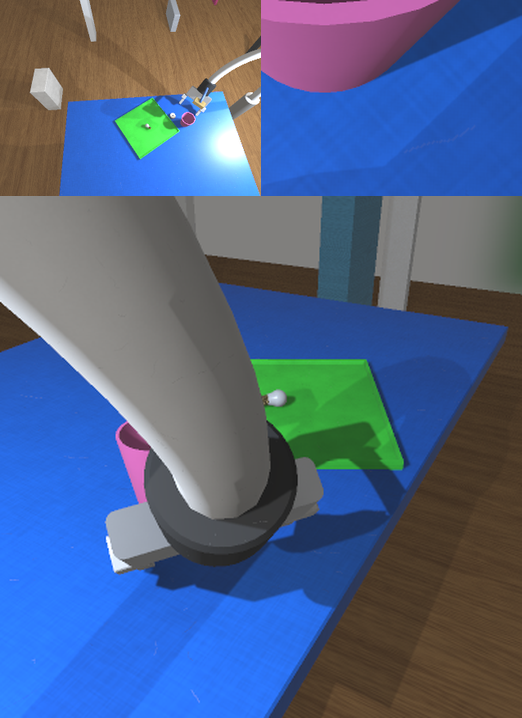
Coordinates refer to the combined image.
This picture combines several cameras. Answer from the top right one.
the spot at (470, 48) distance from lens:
16.6 cm.
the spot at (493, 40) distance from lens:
16.7 cm.
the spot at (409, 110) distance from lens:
16.0 cm.
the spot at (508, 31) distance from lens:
16.9 cm.
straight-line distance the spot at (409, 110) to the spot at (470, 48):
2.5 cm.
